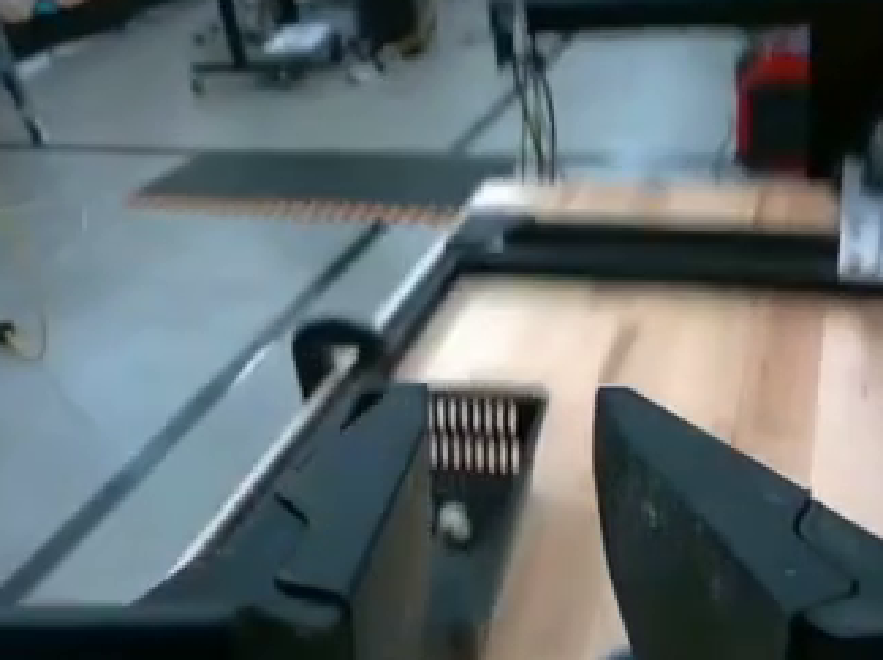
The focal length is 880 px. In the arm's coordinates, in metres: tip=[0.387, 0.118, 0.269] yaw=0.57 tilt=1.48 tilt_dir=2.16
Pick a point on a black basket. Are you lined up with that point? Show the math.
Black basket: at (484, 422)
Where the gripper would land if lowered straight down: below the image
Error right in the image ≈ -0.017 m
Error up in the image ≈ 0.318 m
Image right, in the arm's axes = (cos(yaw), sin(yaw)) = (cos(0.57), sin(0.57)) = (0.842, 0.540)
Image up, in the arm's axes = (-sin(yaw), cos(yaw)) = (-0.540, 0.842)
Move = error right × image right + error up × image up = -0.017 × (0.842, 0.540) + 0.318 × (-0.540, 0.842) = (-0.186, 0.259) m
Goal = tip + move = (0.387, 0.118) + (-0.186, 0.259) = (0.201, 0.377) m
Length of the move = √((-0.186)² + 0.259²) = 0.319 m
Lined up (within 0.02 m)? 0.319 ≥ 0.02, so no
